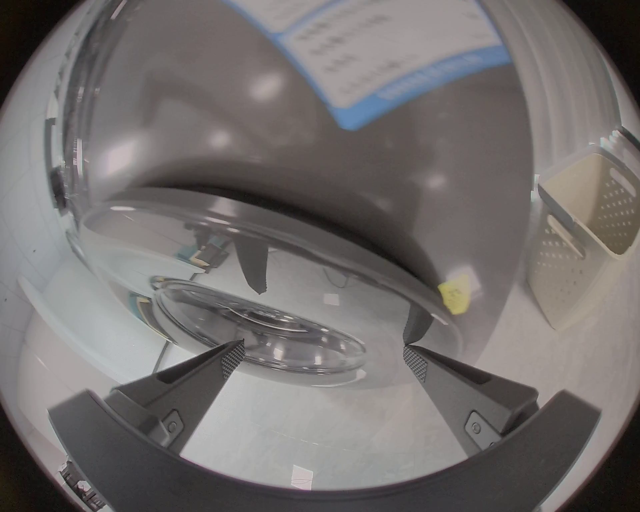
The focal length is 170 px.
[request] Would you say pixel (462,371) sits under 30 mm away from the camera?
[reply] no
